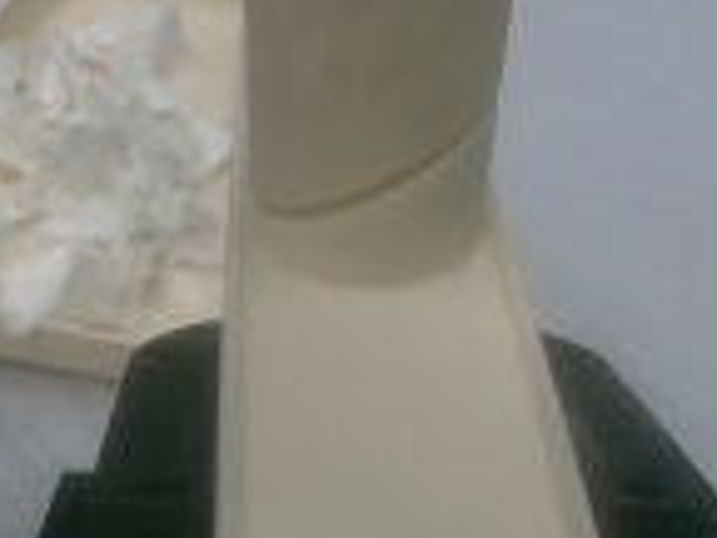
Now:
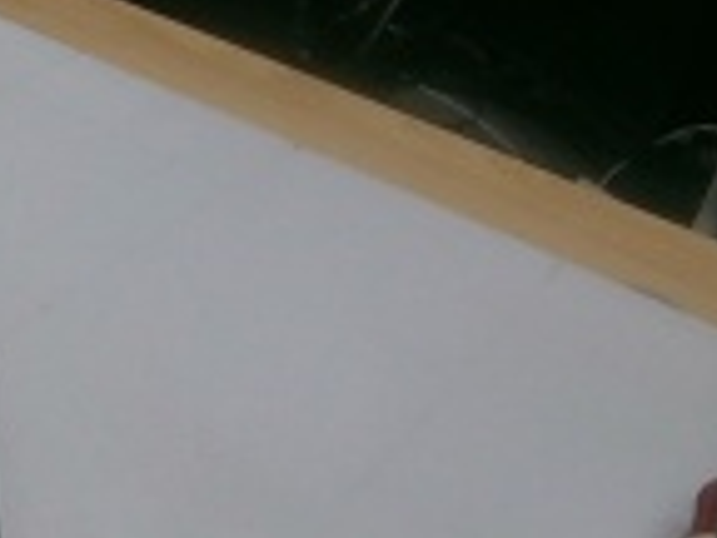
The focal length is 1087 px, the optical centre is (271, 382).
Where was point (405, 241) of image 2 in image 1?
out of view
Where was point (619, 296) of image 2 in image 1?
out of view
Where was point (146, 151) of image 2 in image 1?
out of view
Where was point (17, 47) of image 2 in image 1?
out of view
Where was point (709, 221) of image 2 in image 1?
out of view
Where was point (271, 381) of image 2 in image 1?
out of view
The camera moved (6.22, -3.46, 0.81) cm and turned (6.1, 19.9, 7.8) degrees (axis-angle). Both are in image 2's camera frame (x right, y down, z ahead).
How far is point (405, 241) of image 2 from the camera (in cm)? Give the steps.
Same point in image 1: out of view, so can't triangulate
Depth by eye ≈ 40.4 cm
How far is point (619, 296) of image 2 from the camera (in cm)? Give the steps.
Same point in image 1: out of view, so can't triangulate
Depth by eye ≈ 39.2 cm
